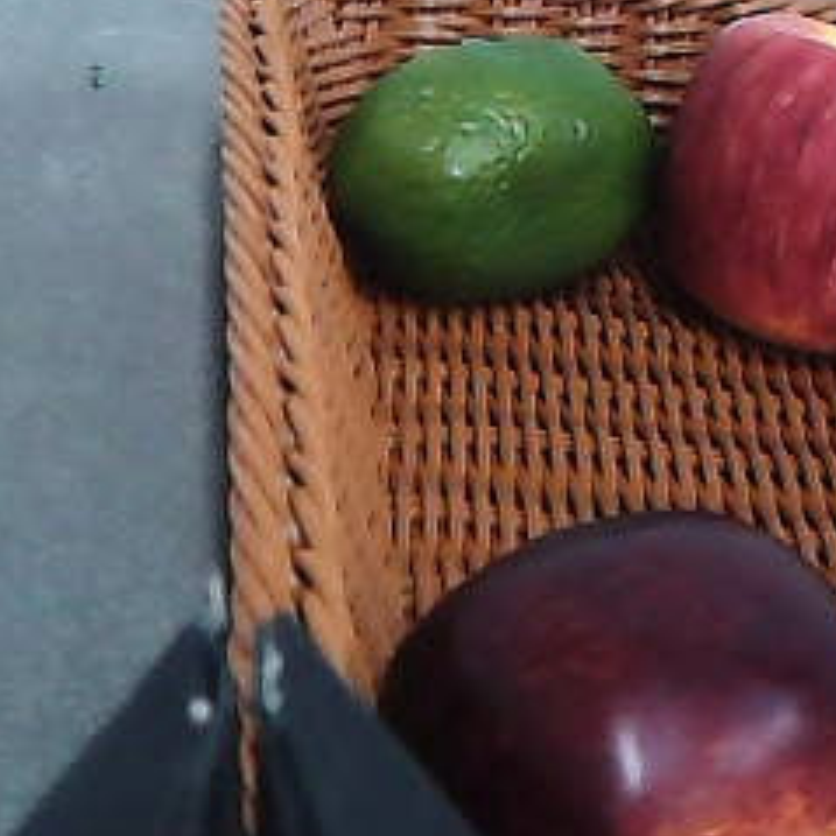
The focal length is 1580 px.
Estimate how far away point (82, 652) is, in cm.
27.8
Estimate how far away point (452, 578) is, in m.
0.29
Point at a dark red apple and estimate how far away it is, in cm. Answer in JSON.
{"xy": [648, 704], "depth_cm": 19.1}
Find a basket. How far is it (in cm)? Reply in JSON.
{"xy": [407, 442], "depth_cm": 31.8}
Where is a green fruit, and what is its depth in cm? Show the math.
Pixel: (484, 180)
Opposite edges: (330, 167), (648, 167)
Span in the image = 648 − 330 = 318 px
Actual span ≈ 7.2 cm
Depth = focal length × actual span ÷ span in the image = 1580 × 7.2 ÷ 318 = 35.8 cm
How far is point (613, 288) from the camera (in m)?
0.38
